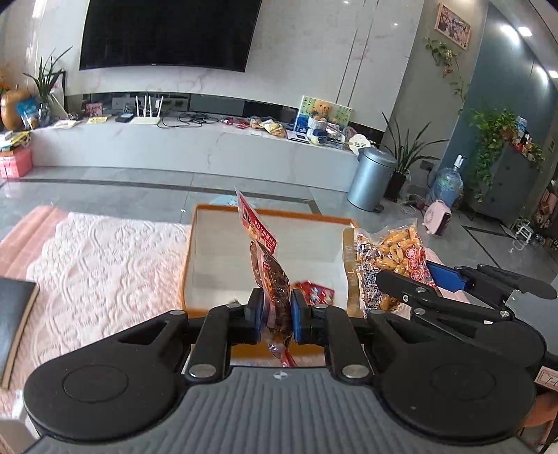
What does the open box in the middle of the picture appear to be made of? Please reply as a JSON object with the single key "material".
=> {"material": "cardboard"}
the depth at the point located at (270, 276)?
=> 0.14m
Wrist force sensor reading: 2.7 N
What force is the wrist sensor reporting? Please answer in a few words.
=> 2.7 N
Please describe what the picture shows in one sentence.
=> A black two-fingered gripper holds a packet in front of an open box on a table, with another snack packet to the right and a room with a wall-mounted screen, a long counter and potted plants in the background.
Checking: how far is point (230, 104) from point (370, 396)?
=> 1.88m
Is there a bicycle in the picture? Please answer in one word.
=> No
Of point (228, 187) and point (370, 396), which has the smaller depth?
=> point (370, 396)
